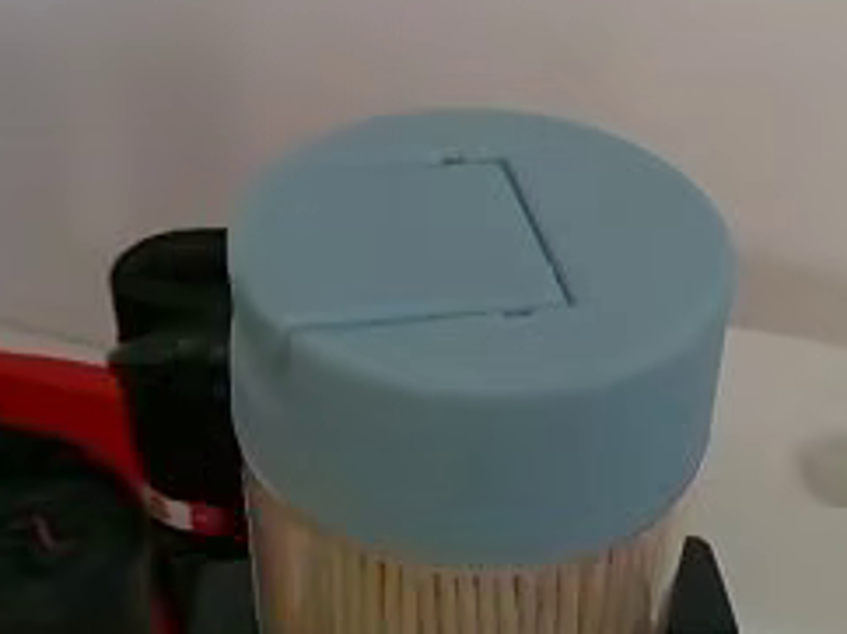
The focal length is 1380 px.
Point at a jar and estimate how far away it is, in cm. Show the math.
Location: (481, 295)
Edges: (250, 500), (677, 500)
Apparent size = 677 - 250 = 427 px
Real size ≈ 3.9 cm
Depth = focal length · real size / apparent size = 1380 · 3.9 / 427 = 12.6 cm
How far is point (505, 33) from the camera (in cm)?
48.0
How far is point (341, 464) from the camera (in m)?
0.115
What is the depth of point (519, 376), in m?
0.109
